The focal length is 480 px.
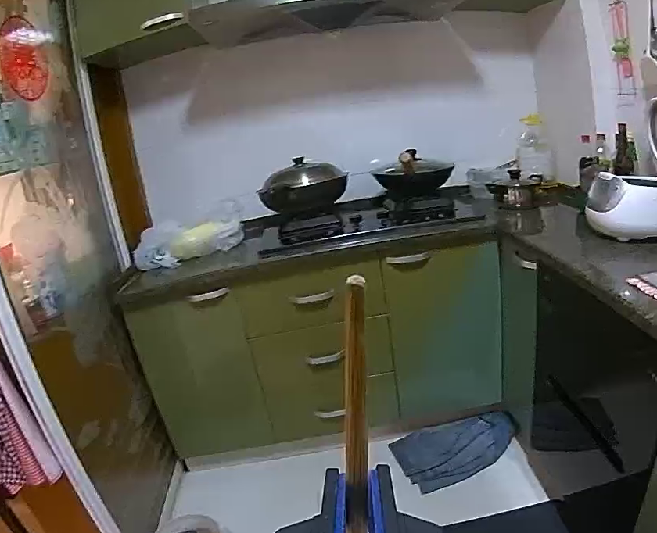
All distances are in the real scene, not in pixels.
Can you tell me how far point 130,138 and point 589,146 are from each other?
181.7 centimetres

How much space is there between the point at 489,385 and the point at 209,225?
122.7 cm

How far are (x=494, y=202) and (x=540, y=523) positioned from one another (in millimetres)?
1157

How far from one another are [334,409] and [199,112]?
4.383 ft

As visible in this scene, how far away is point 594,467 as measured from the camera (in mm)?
1022

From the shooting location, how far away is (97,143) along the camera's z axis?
160.9 cm

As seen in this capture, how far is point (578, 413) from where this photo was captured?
1098mm

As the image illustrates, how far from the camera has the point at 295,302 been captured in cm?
157.8

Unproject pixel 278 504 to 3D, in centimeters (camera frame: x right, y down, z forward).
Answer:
(-18.3, 83.0, 154.4)

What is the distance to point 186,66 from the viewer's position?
186.9 cm

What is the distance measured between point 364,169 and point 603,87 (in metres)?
1.036

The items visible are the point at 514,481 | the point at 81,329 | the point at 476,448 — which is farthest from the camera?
the point at 476,448

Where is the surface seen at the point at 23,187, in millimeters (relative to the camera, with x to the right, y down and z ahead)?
(-825, -258, 1124)

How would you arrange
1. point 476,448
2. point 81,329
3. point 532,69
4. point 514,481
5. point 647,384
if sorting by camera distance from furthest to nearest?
point 532,69 → point 476,448 → point 514,481 → point 81,329 → point 647,384

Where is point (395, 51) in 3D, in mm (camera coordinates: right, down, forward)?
(267, -928, 1900)

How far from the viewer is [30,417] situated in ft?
3.283

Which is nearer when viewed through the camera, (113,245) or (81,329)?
(81,329)

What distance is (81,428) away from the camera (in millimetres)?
1160

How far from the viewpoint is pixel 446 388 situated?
1722mm

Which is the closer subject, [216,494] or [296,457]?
[216,494]

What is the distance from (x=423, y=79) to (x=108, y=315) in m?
1.544

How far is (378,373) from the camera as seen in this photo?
1.677 m

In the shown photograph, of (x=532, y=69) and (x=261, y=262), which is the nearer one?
(x=261, y=262)
